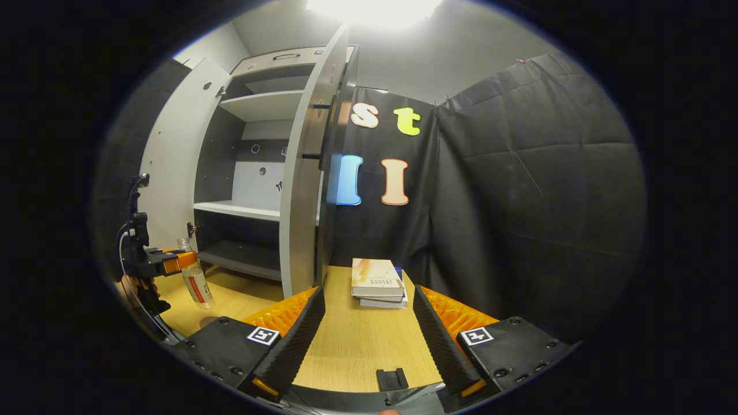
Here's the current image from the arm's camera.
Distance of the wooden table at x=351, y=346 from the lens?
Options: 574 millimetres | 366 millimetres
366 millimetres
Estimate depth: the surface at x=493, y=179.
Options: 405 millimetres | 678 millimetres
678 millimetres
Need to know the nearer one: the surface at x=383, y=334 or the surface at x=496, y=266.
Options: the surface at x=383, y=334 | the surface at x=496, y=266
the surface at x=383, y=334
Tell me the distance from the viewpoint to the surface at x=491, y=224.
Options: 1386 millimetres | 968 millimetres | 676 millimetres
676 millimetres
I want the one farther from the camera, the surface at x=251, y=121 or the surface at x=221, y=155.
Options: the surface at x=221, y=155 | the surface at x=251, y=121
the surface at x=251, y=121
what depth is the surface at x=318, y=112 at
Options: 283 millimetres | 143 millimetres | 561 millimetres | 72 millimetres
283 millimetres
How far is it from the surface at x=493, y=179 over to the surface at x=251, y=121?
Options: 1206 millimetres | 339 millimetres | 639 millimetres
1206 millimetres
